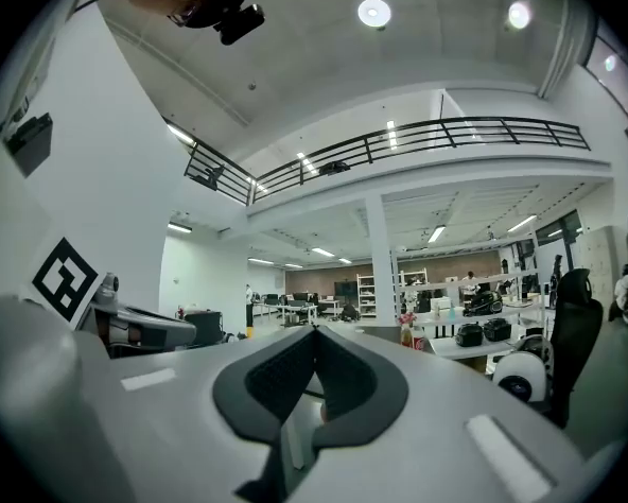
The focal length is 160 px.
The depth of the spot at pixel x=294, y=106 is 2.97 meters.
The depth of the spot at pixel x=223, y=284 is 3.52 meters.
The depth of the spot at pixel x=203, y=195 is 2.25 meters.
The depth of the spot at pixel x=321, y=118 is 2.79 meters.
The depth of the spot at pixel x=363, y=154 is 2.23 meters.
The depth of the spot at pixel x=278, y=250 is 5.65 meters.
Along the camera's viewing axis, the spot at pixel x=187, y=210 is 2.17 meters out.
